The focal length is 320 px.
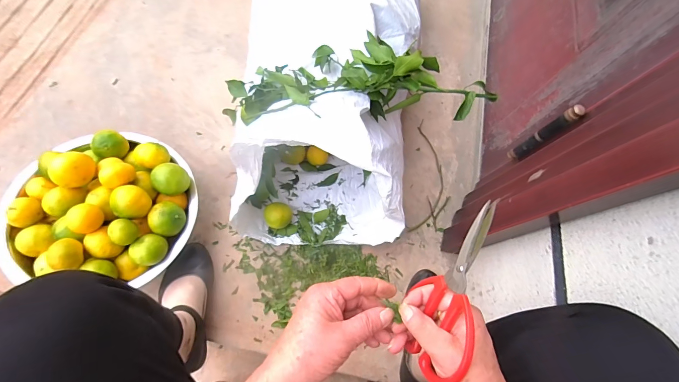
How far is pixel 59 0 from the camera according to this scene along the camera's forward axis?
2.973ft

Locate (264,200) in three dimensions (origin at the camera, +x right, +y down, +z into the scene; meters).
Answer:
(-0.174, 0.023, 0.735)

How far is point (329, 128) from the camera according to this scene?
1.638 ft

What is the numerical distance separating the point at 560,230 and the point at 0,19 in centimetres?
144.0

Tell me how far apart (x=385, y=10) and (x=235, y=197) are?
18.00 inches

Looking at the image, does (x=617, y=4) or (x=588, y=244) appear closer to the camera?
(x=588, y=244)

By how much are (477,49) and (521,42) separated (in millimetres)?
262

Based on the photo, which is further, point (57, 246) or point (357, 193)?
point (357, 193)

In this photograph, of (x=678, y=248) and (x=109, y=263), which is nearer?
(x=678, y=248)

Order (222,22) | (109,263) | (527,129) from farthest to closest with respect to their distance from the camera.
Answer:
1. (222,22)
2. (527,129)
3. (109,263)

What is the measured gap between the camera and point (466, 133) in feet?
2.930

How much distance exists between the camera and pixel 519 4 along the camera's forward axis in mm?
833

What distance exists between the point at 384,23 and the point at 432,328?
556 millimetres

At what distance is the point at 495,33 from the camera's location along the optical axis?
0.929 meters

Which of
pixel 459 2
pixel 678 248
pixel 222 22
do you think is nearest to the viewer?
pixel 678 248

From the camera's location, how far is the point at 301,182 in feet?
2.490

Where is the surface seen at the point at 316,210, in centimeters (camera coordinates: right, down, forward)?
(-5.6, 4.7, 75.3)

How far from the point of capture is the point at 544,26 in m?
0.686

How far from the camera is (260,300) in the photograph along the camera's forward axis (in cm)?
66.7

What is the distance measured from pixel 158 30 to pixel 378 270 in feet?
2.877

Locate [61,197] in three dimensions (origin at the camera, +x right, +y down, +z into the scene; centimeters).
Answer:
(-51.2, 1.3, 58.2)

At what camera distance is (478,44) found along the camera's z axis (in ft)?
3.317

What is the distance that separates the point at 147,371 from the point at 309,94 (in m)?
0.415
